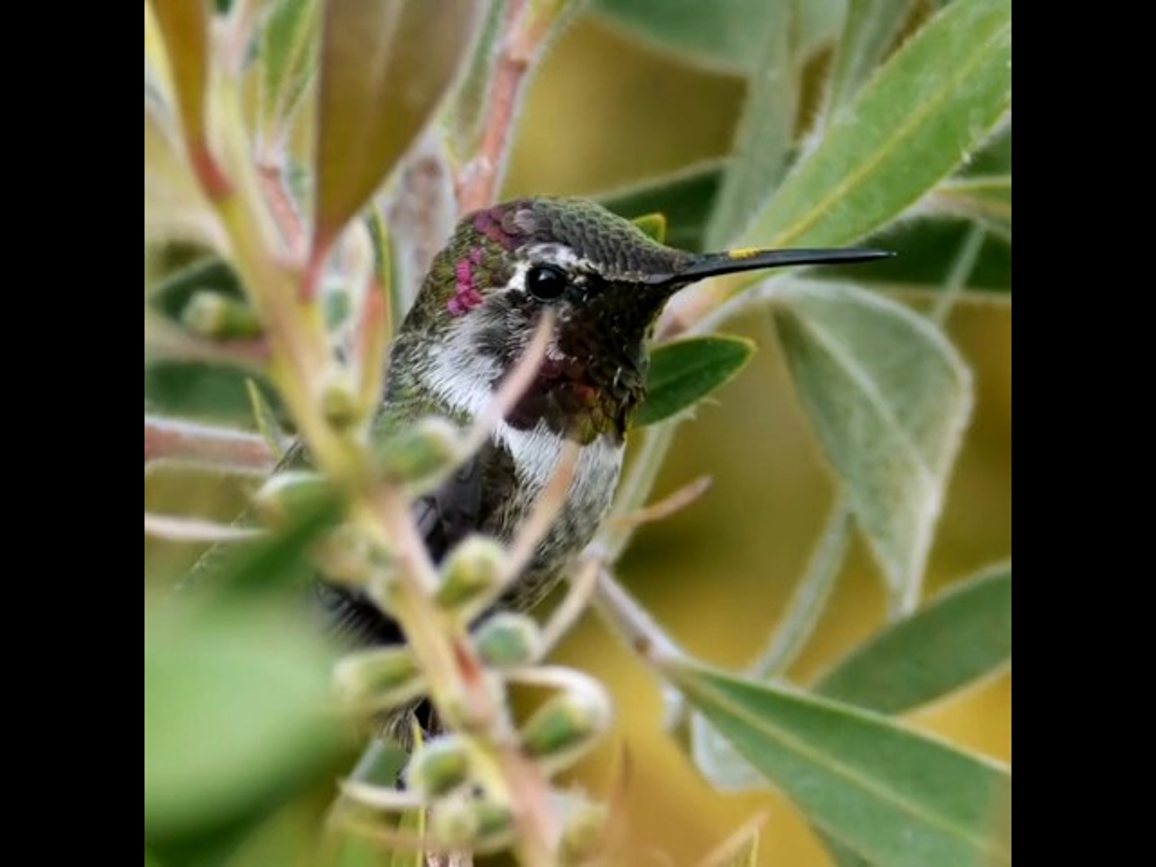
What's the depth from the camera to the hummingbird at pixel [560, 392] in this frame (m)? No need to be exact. 0.22 m
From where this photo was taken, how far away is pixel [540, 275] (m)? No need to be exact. 0.21 m
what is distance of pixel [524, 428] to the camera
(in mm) 215 mm
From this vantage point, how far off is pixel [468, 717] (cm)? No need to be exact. 12 cm
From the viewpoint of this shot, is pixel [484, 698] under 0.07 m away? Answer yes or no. no
